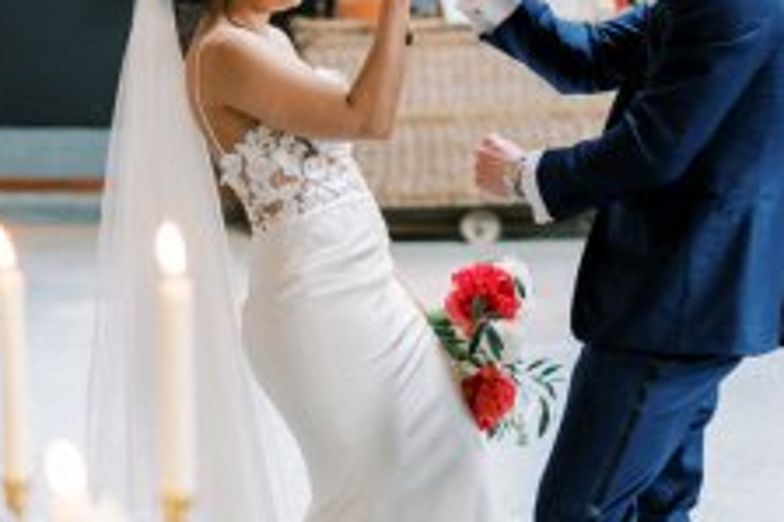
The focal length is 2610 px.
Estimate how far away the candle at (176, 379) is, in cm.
226.0
